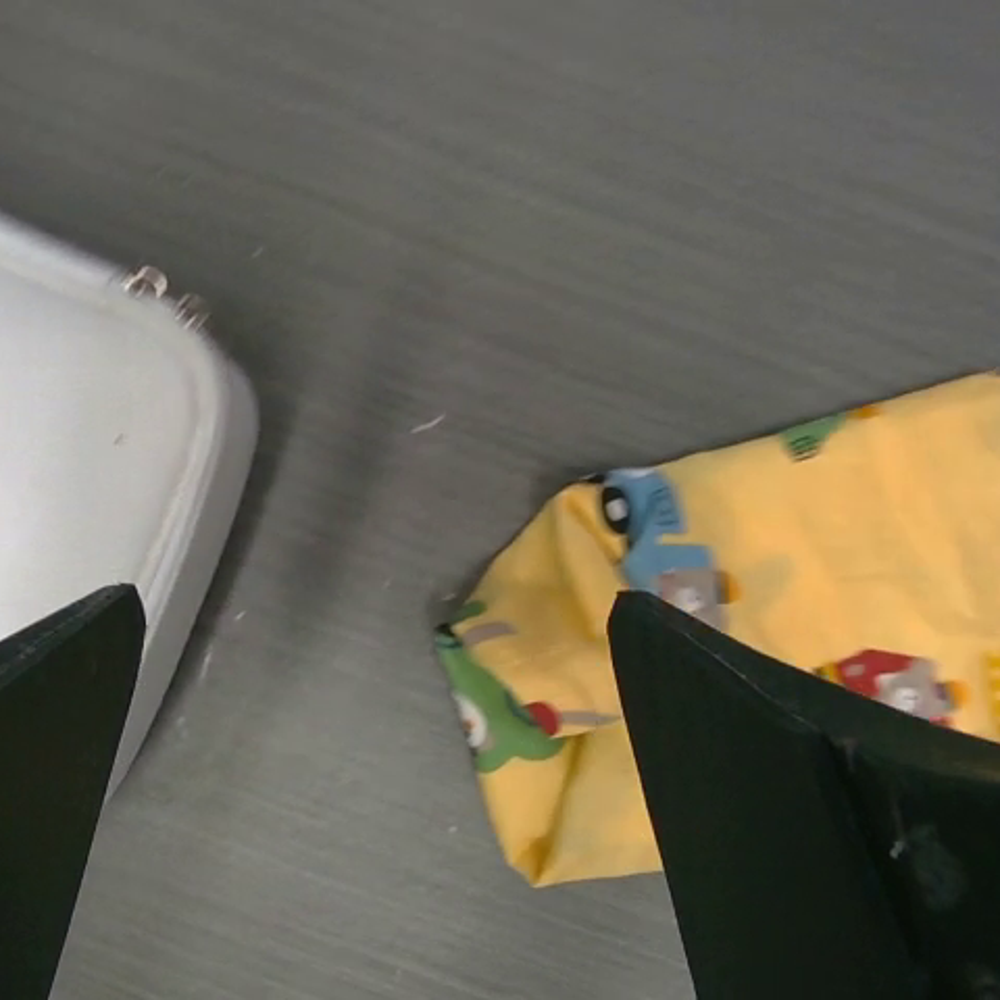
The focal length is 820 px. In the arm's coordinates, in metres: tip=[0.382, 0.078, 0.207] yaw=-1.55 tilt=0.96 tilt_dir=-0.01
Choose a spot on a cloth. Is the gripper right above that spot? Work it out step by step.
Cloth: pixel (876, 542)
Going straight down, the gripper lands at: (362, 590)
Error right in the image ≈ 0.207 m
Error up in the image ≈ 0.019 m
Image right, in the arm's axes = (cos(yaw), sin(yaw)) = (cos(-1.55), sin(-1.55)) = (0.021, -1.000)
Image up, in the arm's axes = (-sin(yaw), cos(yaw)) = (1.000, 0.021)
Move = error right × image right + error up × image up = 0.207 × (0.021, -1.000) + 0.019 × (1.000, 0.021) = (0.023, -0.207) m
Target = tip + move = (0.382, 0.078) + (0.023, -0.207) = (0.405, -0.129) m
Distance to move = √(0.023² + (-0.207)²) = 0.208 m
Lined up (within 0.02 m)? 0.208 ≥ 0.02, so no
